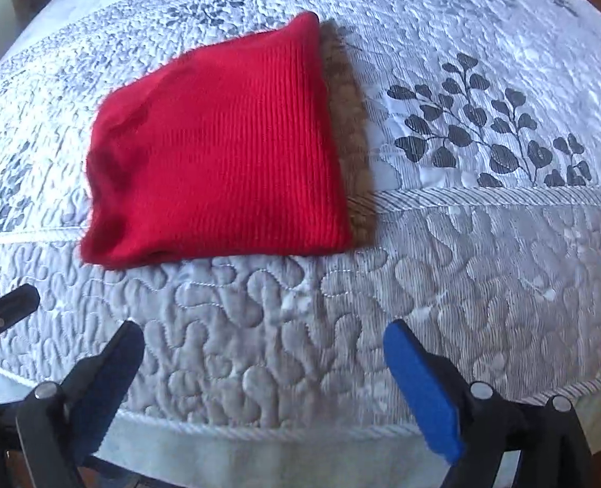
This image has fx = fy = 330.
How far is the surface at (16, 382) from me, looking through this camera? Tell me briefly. The depth of the surface at (16, 382) is 0.220m.
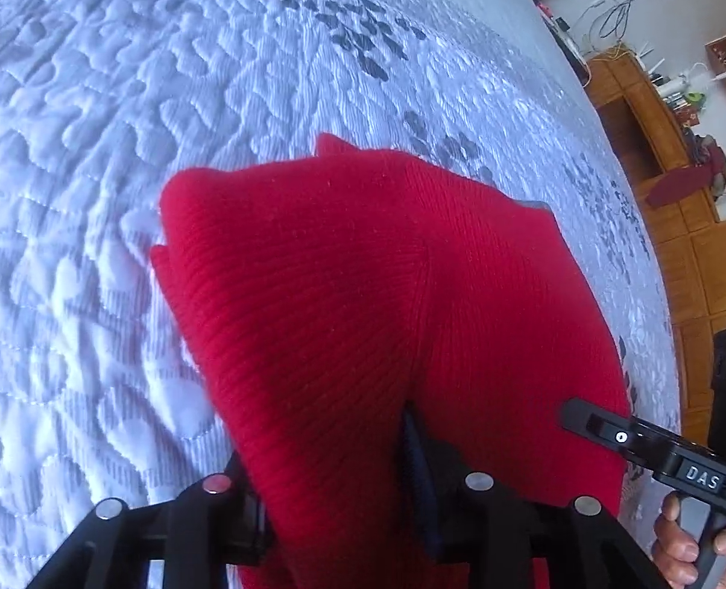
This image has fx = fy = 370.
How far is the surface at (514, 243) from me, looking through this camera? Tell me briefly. The depth of the surface at (514, 243) is 0.199m.
